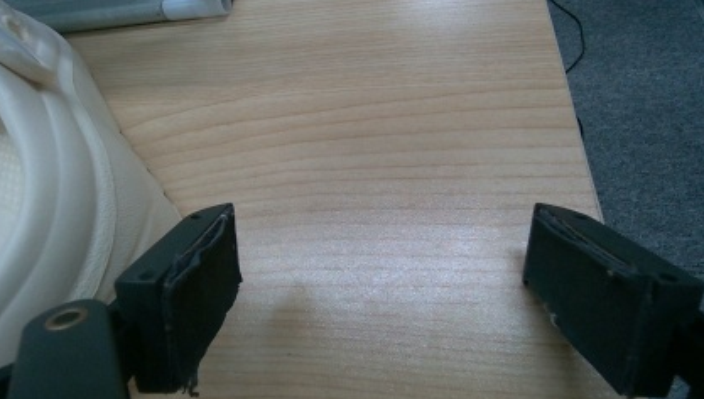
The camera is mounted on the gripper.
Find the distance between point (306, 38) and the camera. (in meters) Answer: Approx. 0.177 m
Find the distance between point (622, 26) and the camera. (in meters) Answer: Approx. 1.076 m
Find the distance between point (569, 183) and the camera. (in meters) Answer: Approx. 0.119 m
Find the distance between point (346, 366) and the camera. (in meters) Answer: Approx. 0.103 m
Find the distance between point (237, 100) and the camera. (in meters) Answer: Approx. 0.164 m
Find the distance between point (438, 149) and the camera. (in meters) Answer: Approx. 0.133 m
